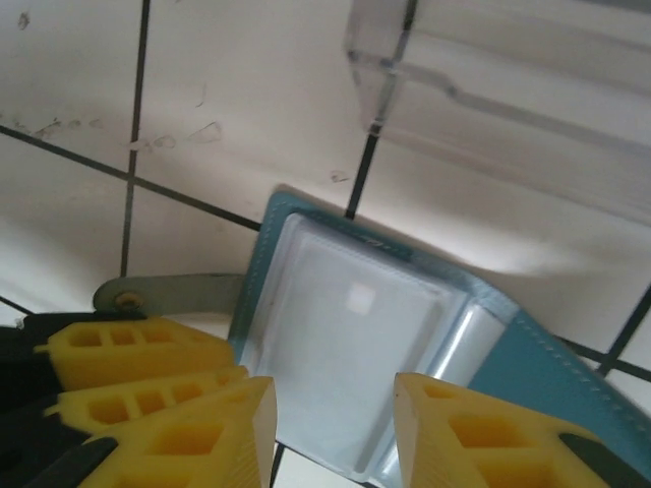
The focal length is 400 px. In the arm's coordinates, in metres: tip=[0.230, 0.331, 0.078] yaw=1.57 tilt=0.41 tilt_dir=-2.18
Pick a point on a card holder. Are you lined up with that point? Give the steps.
Card holder: pixel (529, 377)
Going straight down, the gripper lands at: (389, 299)
Offset right in the picture: about 0.050 m
Offset up in the picture: about -0.023 m
Picture right, in the arm's axes = (cos(yaw), sin(yaw)) = (cos(1.57), sin(1.57)) = (0.001, 1.000)
Picture up, in the arm's axes = (-sin(yaw), cos(yaw)) = (-1.000, 0.001)
Move = offset right * picture right + offset up * picture up = 0.050 * (0.001, 1.000) + (-0.023) * (-1.000, 0.001) = (0.023, 0.050) m
New position = tip + move = (0.230, 0.331) + (0.023, 0.050) = (0.253, 0.381) m
Distance to move = sqrt(0.023^2 + 0.050^2) = 0.055 m
Lined up (within 0.02 m)? 0.055 >= 0.02, so no
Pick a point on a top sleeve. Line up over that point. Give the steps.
Top sleeve: pixel (346, 347)
Going straight down, the gripper lands at: (389, 299)
Offset right in the picture: about -0.018 m
Offset up in the picture: about -0.023 m
Picture right, in the arm's axes = (cos(yaw), sin(yaw)) = (cos(1.57), sin(1.57)) = (0.001, 1.000)
Picture up, in the arm's axes = (-sin(yaw), cos(yaw)) = (-1.000, 0.001)
Move = offset right * picture right + offset up * picture up = -0.018 * (0.001, 1.000) + (-0.023) * (-1.000, 0.001) = (0.023, -0.018) m
New position = tip + move = (0.230, 0.331) + (0.023, -0.018) = (0.253, 0.313) m
Distance to move = sqrt(0.023^2 + (-0.018)^2) = 0.029 m
Lined up before the move (within 0.02 m)? 0.029 >= 0.02, so no
